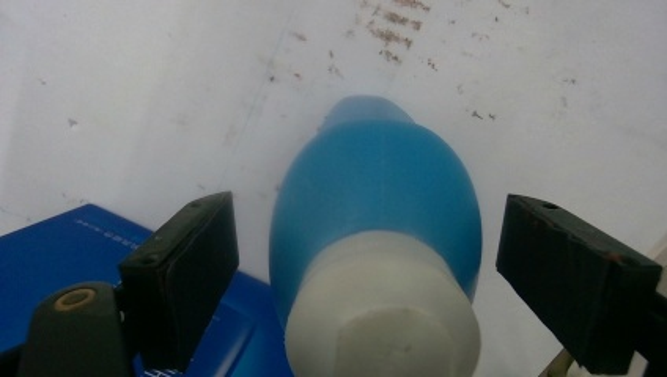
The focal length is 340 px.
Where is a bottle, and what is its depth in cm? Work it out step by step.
Position in the image: (376, 239)
Endpoints: (271, 236), (480, 236)
Apparent span = 480 - 271 = 209 px
True span ~ 4.1 cm
Depth = focal length * true span / apparent span = 340 * 4.1 / 209 = 6.7 cm
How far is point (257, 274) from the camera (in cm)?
26.9
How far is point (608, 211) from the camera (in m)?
0.24
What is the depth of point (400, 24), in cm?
21.3
